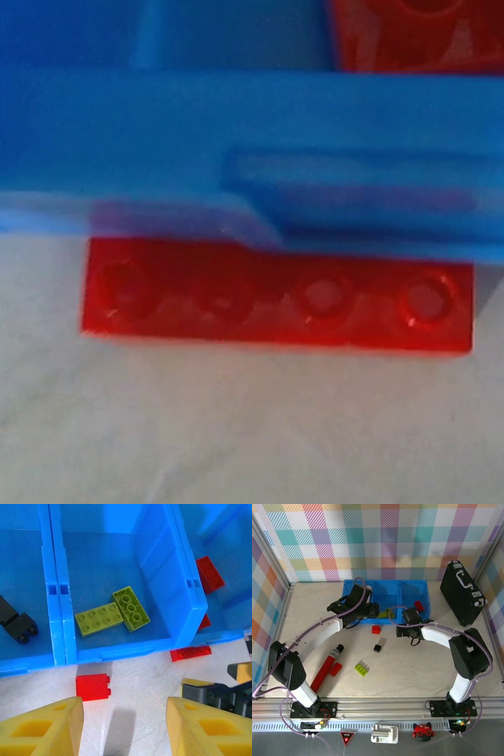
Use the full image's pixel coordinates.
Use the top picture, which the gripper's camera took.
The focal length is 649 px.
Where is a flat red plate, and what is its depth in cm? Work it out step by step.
Pixel: (279, 298)
Edge pixels: (84, 284), (474, 306)
Size in the image = sqrt((474 - 84)^2 + (306 - 284)^2) = 391 px
Actual size: about 6.2 cm
Depth = focal length * actual size / size in the image = 649 * 6.2 / 391 = 10.3 cm
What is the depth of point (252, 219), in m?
0.079
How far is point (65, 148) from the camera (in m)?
0.071
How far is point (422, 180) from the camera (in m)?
0.071
